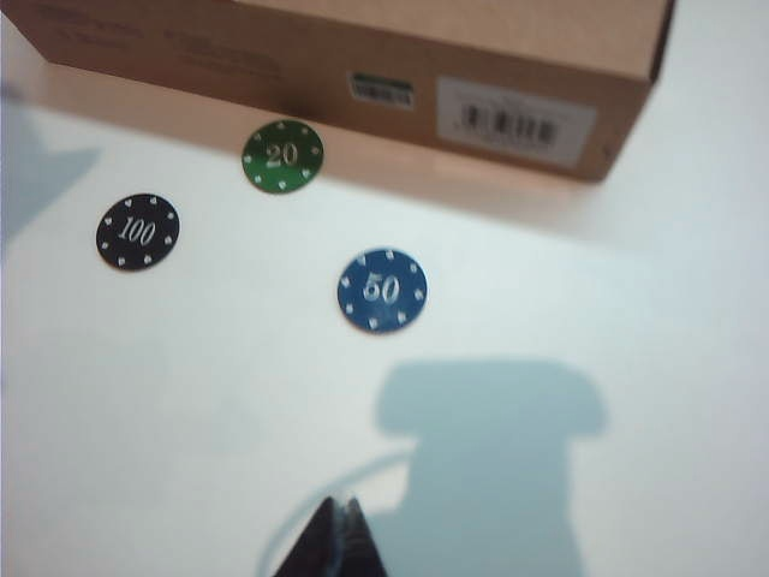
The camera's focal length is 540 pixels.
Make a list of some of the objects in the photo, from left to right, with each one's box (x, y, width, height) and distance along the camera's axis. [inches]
brown cardboard box: [0, 0, 673, 179], 7.5 in
black poker chip: [96, 194, 84, 78], 10.0 in
green poker chip: [242, 120, 81, 74], 10.1 in
blue poker chip: [338, 249, 90, 84], 9.2 in

